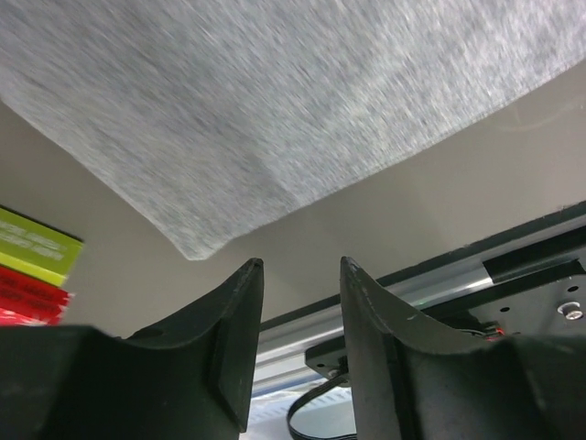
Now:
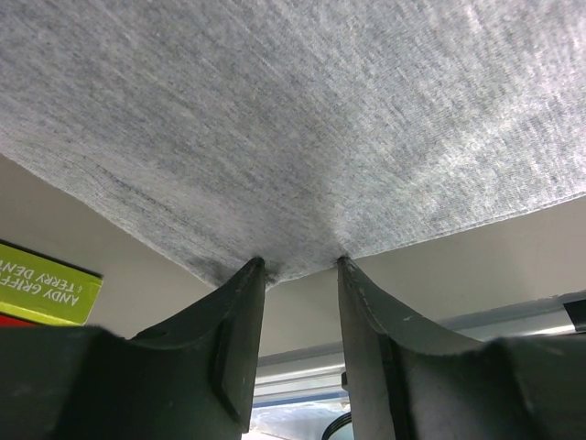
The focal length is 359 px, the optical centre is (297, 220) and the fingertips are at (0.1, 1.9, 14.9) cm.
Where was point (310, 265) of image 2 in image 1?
[256, 215]
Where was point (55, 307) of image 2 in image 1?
[42, 260]
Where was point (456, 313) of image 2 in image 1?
[391, 270]
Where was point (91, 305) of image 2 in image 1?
[73, 261]
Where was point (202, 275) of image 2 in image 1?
[165, 231]
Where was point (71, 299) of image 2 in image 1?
[57, 255]
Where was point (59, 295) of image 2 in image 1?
[46, 251]
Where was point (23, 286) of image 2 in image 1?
[13, 240]
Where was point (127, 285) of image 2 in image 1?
[105, 251]
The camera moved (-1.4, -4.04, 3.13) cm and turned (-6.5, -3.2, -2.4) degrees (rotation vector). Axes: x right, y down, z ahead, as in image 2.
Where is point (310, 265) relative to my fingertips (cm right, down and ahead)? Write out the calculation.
Same point in image 1: (256, 215)
Lens distortion: small
Without the rotation = (256, 215) rotated by (6.5, 3.2, 2.4) degrees = (277, 173)
Shift in y = 173 − 265 = -92 px
Pixels from centre = 173 − 220 = -47 px
Depth = (focal length × move down − pixels from centre × move ahead) ÷ shift = (359 × (-4.04) − (-47) × 3.13) ÷ (-92) = (-1450.36 − (-147.11)) ÷ (-92) = -1303.25 ÷ (-92) = 14.2 cm
Right of the camera = (x − centre x) × depth ÷ focal length = (310 − 297) × 14.2 ÷ 359 = 0.5 cm
Down from the camera = (y − centre y) × depth ÷ focal length = (265 − 220) × 14.2 ÷ 359 = 1.8 cm
From the fingertips = (right, down, depth) − fingertips = (0.5, 1.8, 14.2) − (0.1, 1.9, 14.9) = (0.4, -0.1, -0.7) cm
Between the fingers? yes
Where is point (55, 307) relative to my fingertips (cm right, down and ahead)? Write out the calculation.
Same point in image 1: (42, 260)
Lens distortion: small
Without the rotation = (42, 260) rotated by (6.5, 3.2, 2.4) degrees = (72, 209)
Shift in y = 209 − 307 = -98 px
Pixels from centre = 209 − 220 = -11 px
Depth = (focal length × move down − pixels from centre × move ahead) ÷ shift = (359 × (-4.04) − (-11) × 3.13) ÷ (-98) = (-1450.36 − (-34.43)) ÷ (-98) = -1415.93 ÷ (-98) = 14.4 cm
Right of the camera ≈ -9.8 cm
Down from the camera ≈ 3.6 cm
From the fingertips = (right, down, depth) − fingertips = (-9.8, 3.6, 14.4) − (0.1, 1.9, 14.9) = (-9.9, 1.7, -0.5) cm
Between the fingers? no
